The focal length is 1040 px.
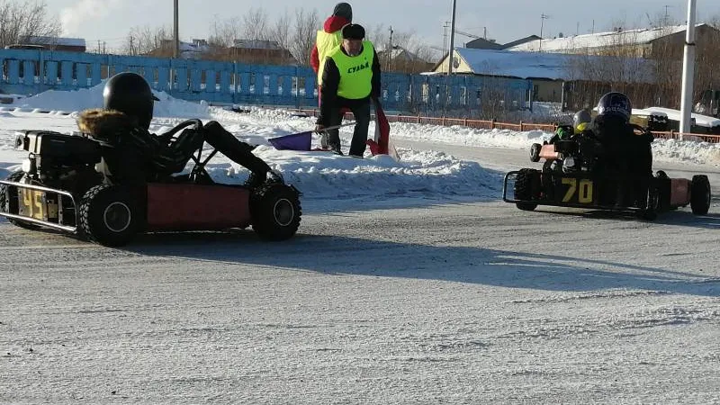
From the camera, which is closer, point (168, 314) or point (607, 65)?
point (168, 314)

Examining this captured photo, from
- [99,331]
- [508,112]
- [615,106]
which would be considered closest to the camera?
[99,331]

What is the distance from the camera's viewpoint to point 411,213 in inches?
414

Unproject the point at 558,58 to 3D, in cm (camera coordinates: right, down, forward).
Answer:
(1359, -983, 7144)

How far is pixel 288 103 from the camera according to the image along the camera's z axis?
48750 millimetres

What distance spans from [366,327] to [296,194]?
308cm

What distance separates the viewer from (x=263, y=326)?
512 centimetres

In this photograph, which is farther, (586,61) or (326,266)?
(586,61)

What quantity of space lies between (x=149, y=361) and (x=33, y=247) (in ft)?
10.8

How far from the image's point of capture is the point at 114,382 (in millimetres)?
4070

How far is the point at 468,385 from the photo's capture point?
4.21m

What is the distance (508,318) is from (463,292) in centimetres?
71

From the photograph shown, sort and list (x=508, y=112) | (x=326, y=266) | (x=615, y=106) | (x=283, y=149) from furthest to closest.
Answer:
(x=508, y=112)
(x=283, y=149)
(x=615, y=106)
(x=326, y=266)

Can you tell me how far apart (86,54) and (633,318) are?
132ft

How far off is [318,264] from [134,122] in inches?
70.5

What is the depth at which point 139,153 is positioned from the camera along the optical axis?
7.55 metres

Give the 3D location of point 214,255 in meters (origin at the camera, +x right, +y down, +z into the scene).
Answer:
(-1.02, 0.37, 7.31)

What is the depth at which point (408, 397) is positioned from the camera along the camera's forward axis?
4016 millimetres

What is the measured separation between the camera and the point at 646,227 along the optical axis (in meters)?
9.82

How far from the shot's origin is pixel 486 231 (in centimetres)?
917

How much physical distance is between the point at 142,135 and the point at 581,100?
1986 inches

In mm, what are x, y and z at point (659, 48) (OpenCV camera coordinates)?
(16480, -8500, 57438)

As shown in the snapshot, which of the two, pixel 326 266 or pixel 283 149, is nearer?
pixel 326 266
